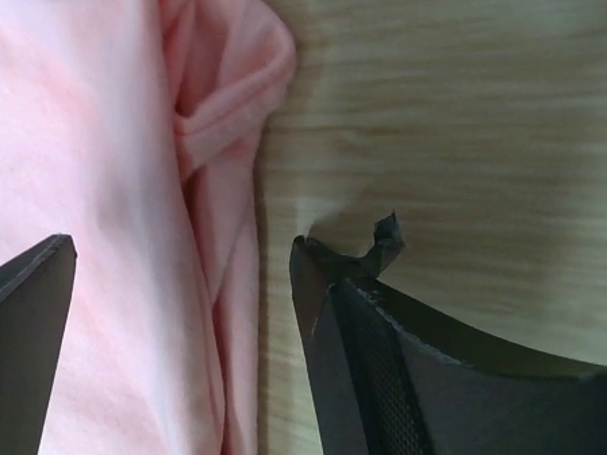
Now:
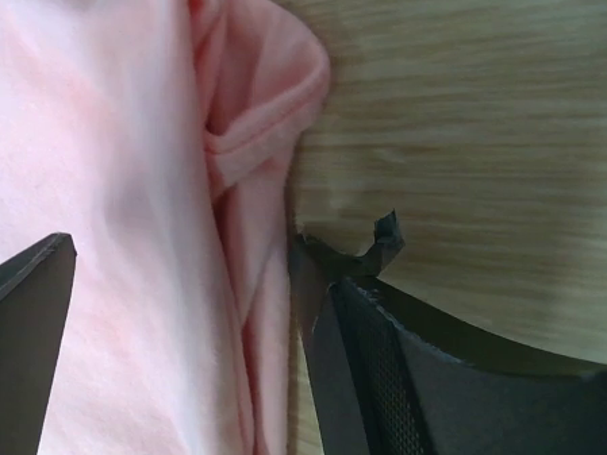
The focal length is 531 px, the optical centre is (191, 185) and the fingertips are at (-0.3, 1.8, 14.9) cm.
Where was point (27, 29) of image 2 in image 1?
[0, 11]
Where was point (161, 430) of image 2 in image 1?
[135, 407]
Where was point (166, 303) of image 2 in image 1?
[140, 285]
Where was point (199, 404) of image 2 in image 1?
[171, 381]
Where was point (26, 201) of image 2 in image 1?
[1, 184]
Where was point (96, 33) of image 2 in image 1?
[68, 16]
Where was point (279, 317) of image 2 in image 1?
[248, 297]
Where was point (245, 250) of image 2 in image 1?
[214, 229]
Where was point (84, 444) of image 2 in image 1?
[60, 423]
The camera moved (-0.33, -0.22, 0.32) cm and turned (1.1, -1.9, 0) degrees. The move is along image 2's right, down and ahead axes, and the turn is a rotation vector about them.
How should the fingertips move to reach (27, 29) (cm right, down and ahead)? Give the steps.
Same point in image 1: (0, 11)
Lens distortion: small
With the camera's turn undone = (0, 11) rotated by (-1.1, 1.9, 0) degrees = (21, 24)
Parallax in x = 21 - 27 = -6 px, too small to triangulate
Depth by eye: about 15.4 cm
Right of the camera = (x - centre x) * depth / focal length = (27 - 191) * 15.4 / 531 = -4.8 cm
Down from the camera = (y - centre y) * depth / focal length = (29 - 185) * 15.4 / 531 = -4.5 cm
From the fingertips = (right, down, depth) - fingertips = (-4.8, -4.5, 15.4) - (-0.3, 1.8, 14.9) = (-4.5, -6.3, 0.5) cm
Between the fingers? no
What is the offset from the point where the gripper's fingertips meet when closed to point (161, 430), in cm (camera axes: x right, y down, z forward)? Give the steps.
Same point in image 1: (135, 407)
Lens distortion: small, but there's too little parallax to triangulate reliably
Depth by eye: about 17.6 cm
Right of the camera = (x - centre x) * depth / focal length = (161 - 191) * 17.6 / 531 = -1.0 cm
Down from the camera = (y - centre y) * depth / focal length = (430 - 185) * 17.6 / 531 = 8.1 cm
From the fingertips = (right, down, depth) - fingertips = (-1.0, 8.1, 17.6) - (-0.3, 1.8, 14.9) = (-0.7, 6.3, 2.7) cm
Between the fingers? no
